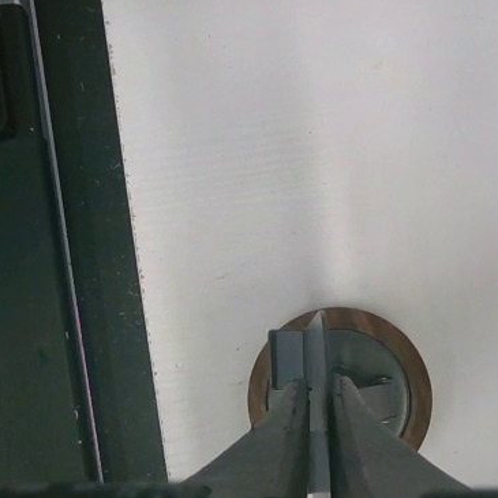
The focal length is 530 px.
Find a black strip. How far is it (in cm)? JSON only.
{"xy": [90, 265], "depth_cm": 26.9}
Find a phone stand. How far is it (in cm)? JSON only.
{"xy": [393, 349], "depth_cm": 28.1}
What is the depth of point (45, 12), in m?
0.265
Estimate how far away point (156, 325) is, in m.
0.273
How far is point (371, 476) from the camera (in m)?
0.080
